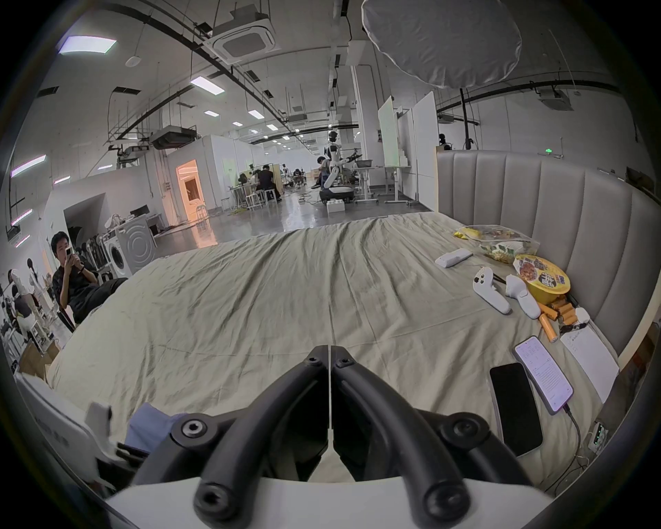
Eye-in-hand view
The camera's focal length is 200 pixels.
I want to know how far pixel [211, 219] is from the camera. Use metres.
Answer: 5.36
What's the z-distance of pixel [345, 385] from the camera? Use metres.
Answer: 0.08
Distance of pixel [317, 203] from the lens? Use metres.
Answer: 4.50
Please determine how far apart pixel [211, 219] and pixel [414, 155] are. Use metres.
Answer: 5.82
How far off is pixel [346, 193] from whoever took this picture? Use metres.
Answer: 3.79
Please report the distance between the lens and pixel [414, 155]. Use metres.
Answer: 2.87
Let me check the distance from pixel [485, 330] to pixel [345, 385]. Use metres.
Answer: 0.38
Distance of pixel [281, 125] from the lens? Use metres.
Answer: 6.01
